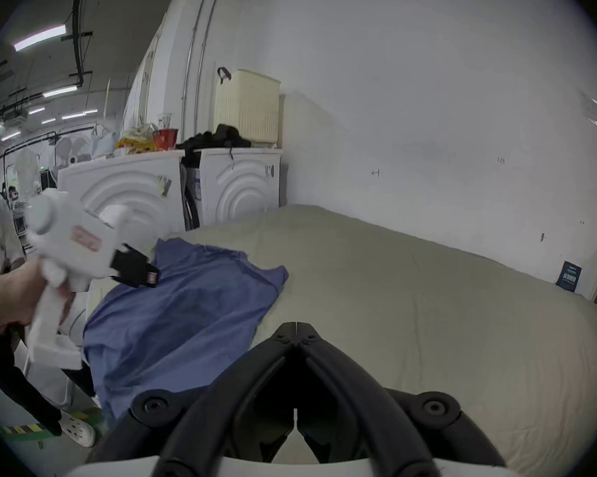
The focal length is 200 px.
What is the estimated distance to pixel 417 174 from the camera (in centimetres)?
86.6

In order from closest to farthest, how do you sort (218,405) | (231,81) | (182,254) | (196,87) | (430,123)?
(218,405), (182,254), (430,123), (231,81), (196,87)

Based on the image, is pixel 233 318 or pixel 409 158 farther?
pixel 409 158

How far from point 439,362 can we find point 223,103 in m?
1.45

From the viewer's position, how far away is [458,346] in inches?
11.04

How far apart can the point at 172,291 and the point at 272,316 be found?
25.4 centimetres

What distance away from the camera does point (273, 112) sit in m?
1.17

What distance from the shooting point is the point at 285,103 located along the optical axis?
1.24m

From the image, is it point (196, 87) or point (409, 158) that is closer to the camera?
point (409, 158)

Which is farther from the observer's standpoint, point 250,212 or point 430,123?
point 250,212

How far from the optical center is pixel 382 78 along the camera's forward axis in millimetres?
803

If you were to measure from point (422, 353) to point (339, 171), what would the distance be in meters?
1.05

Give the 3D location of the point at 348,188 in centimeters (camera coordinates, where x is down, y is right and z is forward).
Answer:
(-28.9, 29.4, 113.7)

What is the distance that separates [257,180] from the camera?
1.14 m

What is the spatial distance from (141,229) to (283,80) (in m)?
1.34

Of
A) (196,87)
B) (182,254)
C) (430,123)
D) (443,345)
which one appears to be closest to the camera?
(443,345)

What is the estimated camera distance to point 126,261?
0.22m

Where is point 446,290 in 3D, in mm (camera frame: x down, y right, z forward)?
(147, 414, 461)

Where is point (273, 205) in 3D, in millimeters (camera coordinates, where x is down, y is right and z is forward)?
(-214, -163, 1307)

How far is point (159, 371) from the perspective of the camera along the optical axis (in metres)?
0.23

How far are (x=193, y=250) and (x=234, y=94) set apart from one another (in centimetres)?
91.6

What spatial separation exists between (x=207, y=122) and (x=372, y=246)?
1721 mm

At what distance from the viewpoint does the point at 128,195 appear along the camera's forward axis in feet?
1.99
